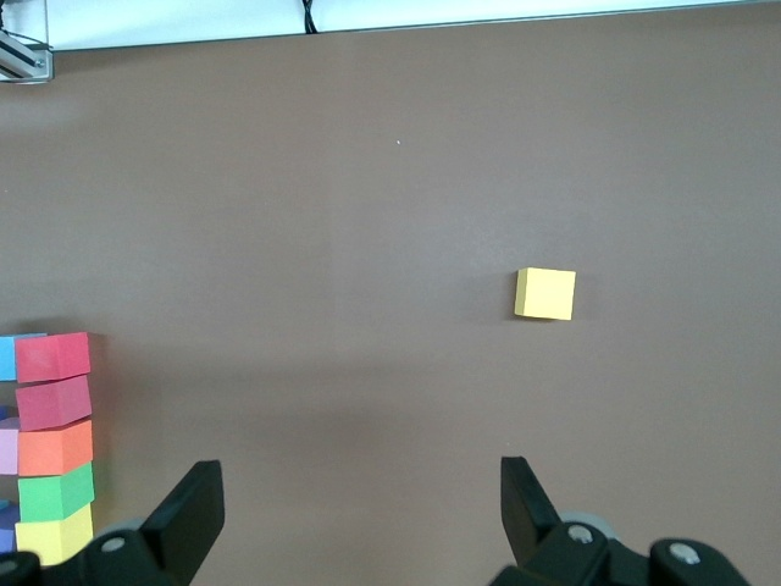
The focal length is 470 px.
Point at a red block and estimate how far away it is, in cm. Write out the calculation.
Location: (57, 357)
Endpoints: (50, 336), (54, 379)
Size in the image = √((54 - 50)² + (379 - 336)²) = 43 px
Actual size ≈ 5.8 cm
Depth = focal length × actual size / size in the image = 470 × 5.8 / 43 = 63.4 cm
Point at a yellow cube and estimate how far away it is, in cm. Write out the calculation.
Location: (546, 289)
Endpoints: (516, 291), (572, 296)
Size in the image = √((572 - 516)² + (296 - 291)²) = 56 px
Actual size ≈ 7.0 cm
Depth = focal length × actual size / size in the image = 470 × 7.0 / 56 = 58.8 cm
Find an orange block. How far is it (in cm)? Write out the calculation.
Location: (50, 452)
Endpoints: (51, 429), (60, 474)
Size in the image = √((60 - 51)² + (474 - 429)²) = 46 px
Actual size ≈ 6.4 cm
Depth = focal length × actual size / size in the image = 470 × 6.4 / 46 = 65.4 cm
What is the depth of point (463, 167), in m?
0.663
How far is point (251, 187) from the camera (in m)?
0.679
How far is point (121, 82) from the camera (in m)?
0.690
